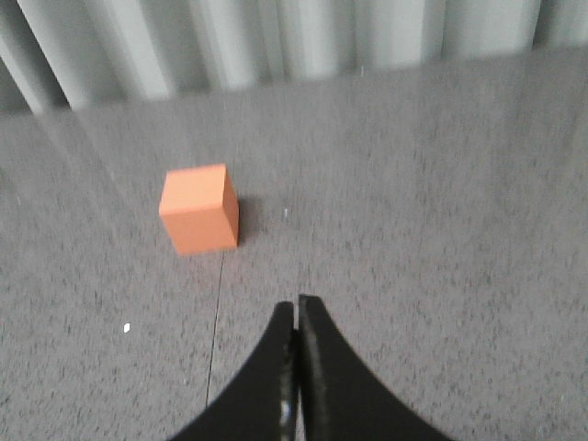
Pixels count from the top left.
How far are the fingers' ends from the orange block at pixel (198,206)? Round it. The distance from the fingertips to the orange block at pixel (198,206) is 31 cm.
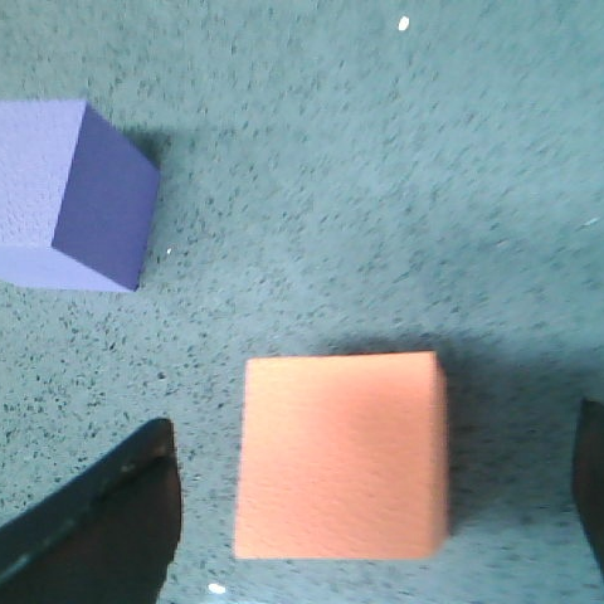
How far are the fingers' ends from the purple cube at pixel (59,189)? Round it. The distance from the fingertips to the purple cube at pixel (59,189) is 17 cm.
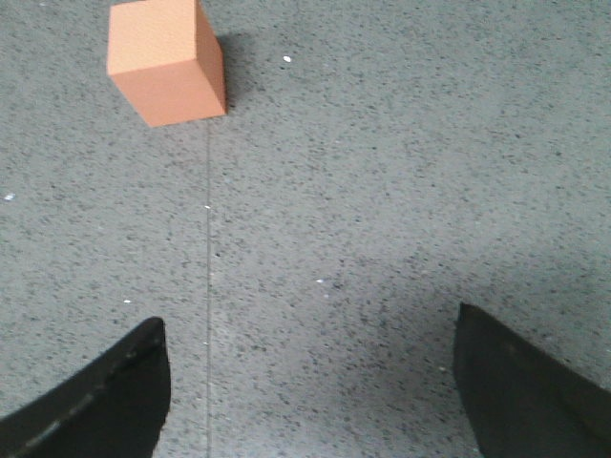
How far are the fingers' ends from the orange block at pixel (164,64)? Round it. The distance from the fingertips to the orange block at pixel (164,64) is 25 cm.
